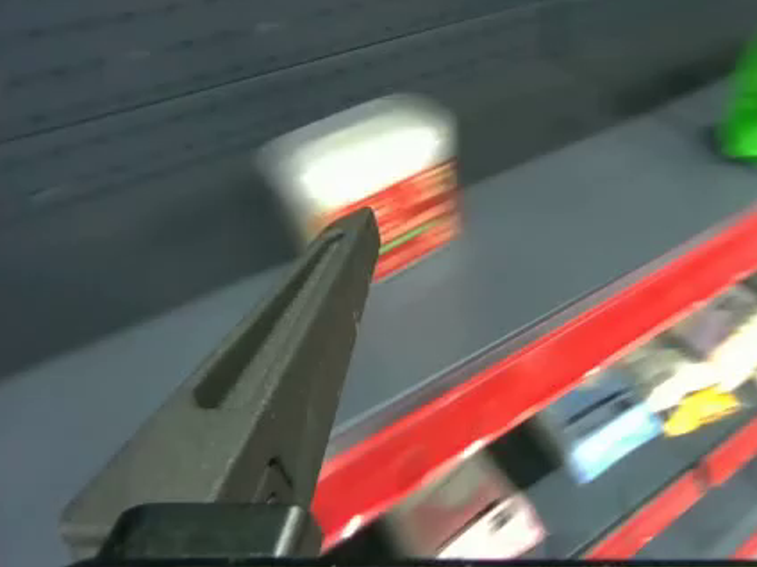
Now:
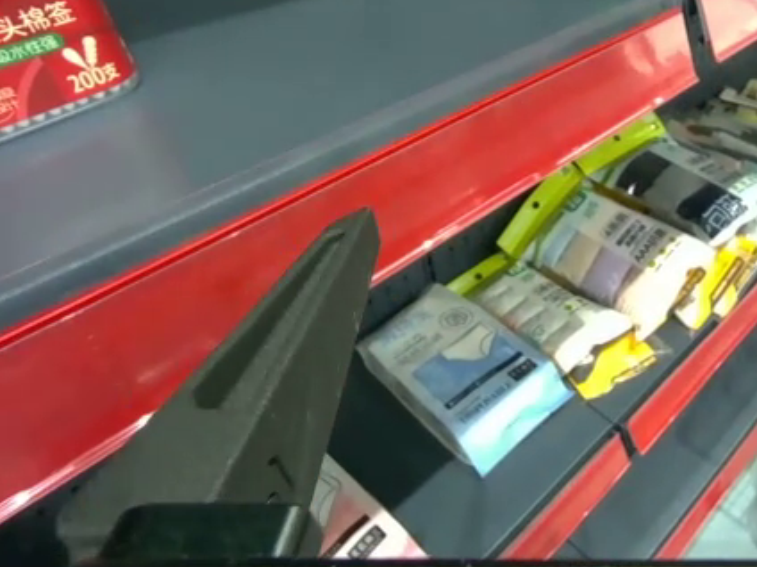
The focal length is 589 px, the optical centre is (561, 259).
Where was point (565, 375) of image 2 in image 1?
[658, 412]
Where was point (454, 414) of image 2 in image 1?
[570, 431]
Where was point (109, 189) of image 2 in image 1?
[462, 318]
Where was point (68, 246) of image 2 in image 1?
[454, 354]
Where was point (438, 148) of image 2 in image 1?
[628, 304]
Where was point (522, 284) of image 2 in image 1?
hidden
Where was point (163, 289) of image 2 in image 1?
[491, 380]
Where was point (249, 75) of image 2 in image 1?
[516, 235]
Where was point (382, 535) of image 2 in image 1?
[511, 515]
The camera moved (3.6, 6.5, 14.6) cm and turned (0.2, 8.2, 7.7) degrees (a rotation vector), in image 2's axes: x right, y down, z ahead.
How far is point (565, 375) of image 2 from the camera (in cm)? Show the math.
In image 1: (658, 412)
Lens distortion: small
With the camera's turn undone = (658, 412) rotated by (-0.2, -8.2, -7.7) degrees = (593, 403)
Parallax in x = 593 - 565 = 28 px
Pixels from centre = 593 - 561 = 32 px
Depth = (focal length * move right - pixels from centre * move ahead) / parallax = (589 * 3.6 - 32 * 14.6) / 28 = (2120.4 - 467.2) / 28 = 1653.2 / 28 = 59.0 cm
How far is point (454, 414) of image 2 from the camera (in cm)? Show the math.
In image 1: (570, 431)
Lens distortion: small
With the camera's turn undone = (570, 431) rotated by (-0.2, -8.2, -7.7) degrees = (509, 437)
Parallax in x = 509 - 454 = 55 px
Pixels from centre = 509 - 561 = -52 px
Depth = (focal length * move right - pixels from centre * move ahead) / parallax = (589 * 3.6 - (-52) * 14.6) / 55 = (2120.4 - (-759.2)) / 55 = 2879.6 / 55 = 52.4 cm
